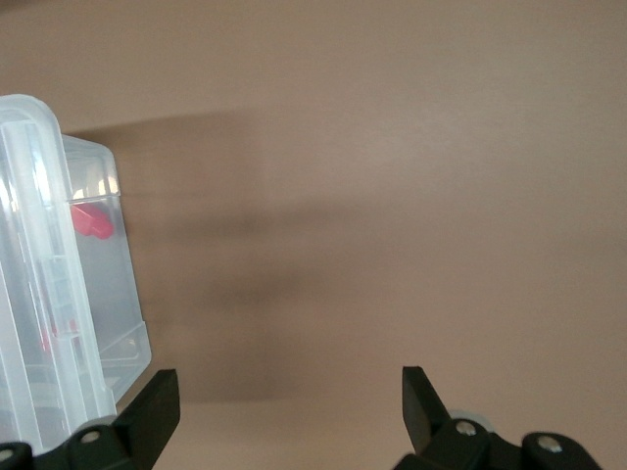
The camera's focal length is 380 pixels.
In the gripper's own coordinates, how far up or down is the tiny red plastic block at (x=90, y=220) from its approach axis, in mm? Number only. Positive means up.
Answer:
42
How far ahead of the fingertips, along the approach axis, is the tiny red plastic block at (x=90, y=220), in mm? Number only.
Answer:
334
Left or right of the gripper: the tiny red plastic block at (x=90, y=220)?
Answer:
left
